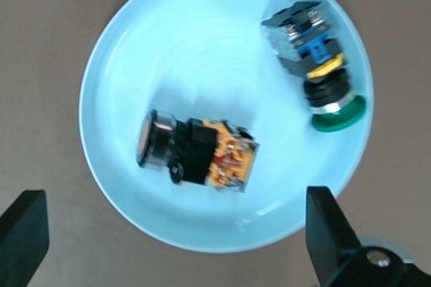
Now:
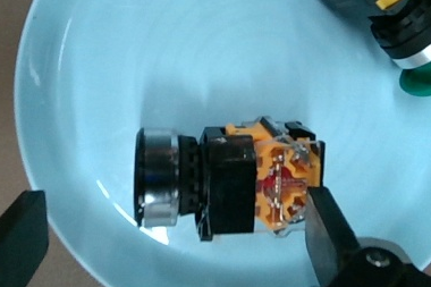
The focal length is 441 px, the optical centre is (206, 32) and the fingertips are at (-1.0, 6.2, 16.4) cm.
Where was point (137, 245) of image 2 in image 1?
[128, 177]
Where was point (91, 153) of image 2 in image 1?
[114, 116]
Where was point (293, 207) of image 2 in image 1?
[231, 176]
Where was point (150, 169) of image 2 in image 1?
[156, 135]
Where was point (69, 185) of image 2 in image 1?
[98, 133]
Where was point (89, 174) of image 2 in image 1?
[110, 128]
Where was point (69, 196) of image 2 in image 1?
[97, 140]
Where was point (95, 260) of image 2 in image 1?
[103, 179]
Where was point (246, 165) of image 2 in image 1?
[210, 145]
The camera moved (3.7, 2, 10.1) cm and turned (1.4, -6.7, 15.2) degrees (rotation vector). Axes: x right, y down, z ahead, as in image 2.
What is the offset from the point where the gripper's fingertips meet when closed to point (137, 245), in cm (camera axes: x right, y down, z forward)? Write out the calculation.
Same point in image 1: (128, 177)
Lens distortion: small
Corrected for the turn = (128, 177) rotated by (-1.4, 6.7, -15.2) degrees = (221, 196)
Parallax in x = 221 − 137 = 84 px
Pixels from centre = 221 − 206 = 15 px
Depth = (focal length × move right − pixels from centre × move ahead) ÷ parallax = (441 × 3.7 − 15 × 10.1) ÷ 84 = (1631.7 − 151.5) ÷ 84 = 1480.2 ÷ 84 = 17.6 cm
Right of the camera = (x − centre x) × depth ÷ focal length = (137 − 206) × 17.6 ÷ 441 = -2.8 cm
Down from the camera = (y − centre y) × depth ÷ focal length = (245 − 32) × 17.6 ÷ 441 = 8.5 cm
From the fingertips = (right, down, depth) − fingertips = (-2.8, 8.5, 17.6) − (-1.0, 6.2, 16.4) = (-1.8, 2.3, 1.2) cm
If I closed now, would that point be between the fingertips? no
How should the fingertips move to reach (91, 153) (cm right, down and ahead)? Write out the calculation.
Same point in image 1: (114, 116)
Lens distortion: small
Corrected for the turn = (114, 116) rotated by (-1.4, 6.7, -15.2) degrees = (192, 140)
Parallax in x = 192 − 91 = 101 px
Pixels from centre = 192 − 206 = -14 px
Depth = (focal length × move right − pixels from centre × move ahead) ÷ parallax = (441 × 3.7 − (-14) × 10.1) ÷ 101 = (1631.7 − (-141.4)) ÷ 101 = 1773.1 ÷ 101 = 17.6 cm
Right of the camera = (x − centre x) × depth ÷ focal length = (91 − 206) × 17.6 ÷ 441 = -4.6 cm
Down from the camera = (y − centre y) × depth ÷ focal length = (153 − 32) × 17.6 ÷ 441 = 4.8 cm
From the fingertips = (right, down, depth) − fingertips = (-4.6, 4.8, 17.6) − (-1.0, 6.2, 16.4) = (-3.6, -1.4, 1.2) cm
If I closed now, would that point be between the fingertips? maybe
